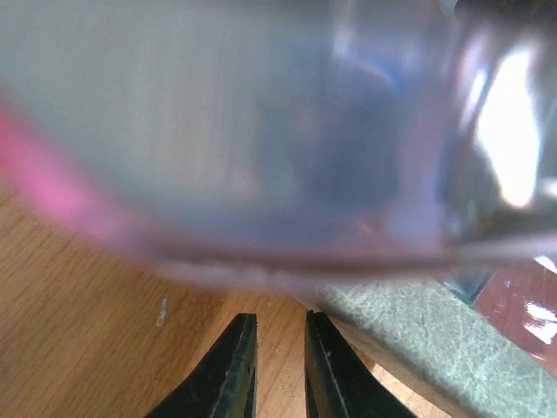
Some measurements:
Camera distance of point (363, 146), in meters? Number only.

0.162

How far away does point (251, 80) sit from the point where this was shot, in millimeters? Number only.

159

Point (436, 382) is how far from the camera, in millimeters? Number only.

72

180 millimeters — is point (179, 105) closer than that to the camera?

yes

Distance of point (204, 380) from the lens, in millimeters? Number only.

59

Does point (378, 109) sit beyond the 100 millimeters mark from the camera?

yes

